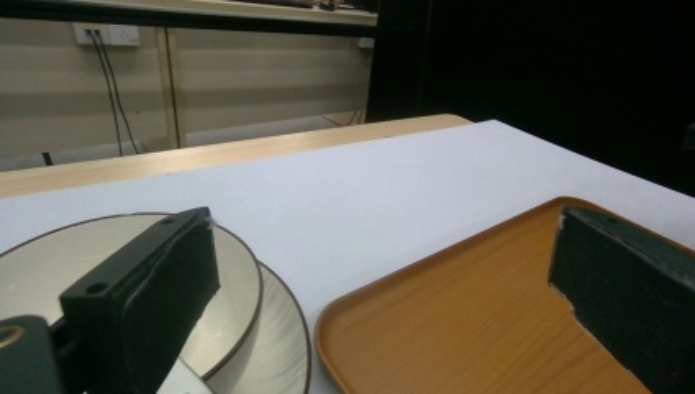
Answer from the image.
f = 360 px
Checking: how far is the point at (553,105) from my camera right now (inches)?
47.2 in.
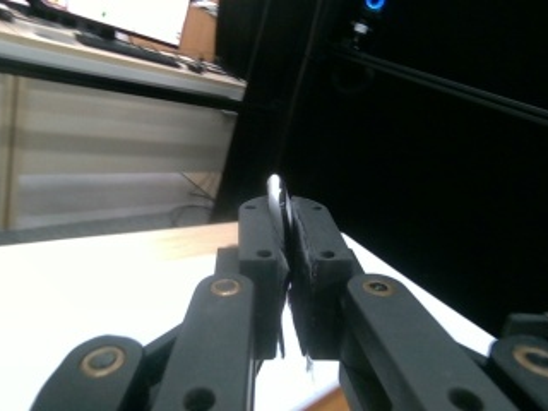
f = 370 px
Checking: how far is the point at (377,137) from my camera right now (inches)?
55.4 in.
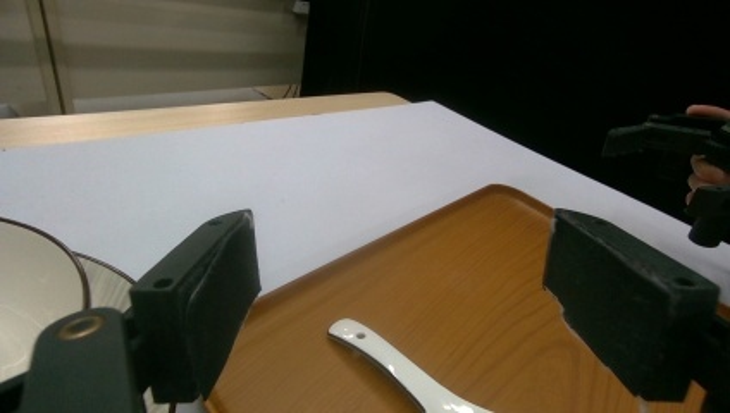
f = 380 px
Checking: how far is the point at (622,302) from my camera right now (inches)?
2.8 in.
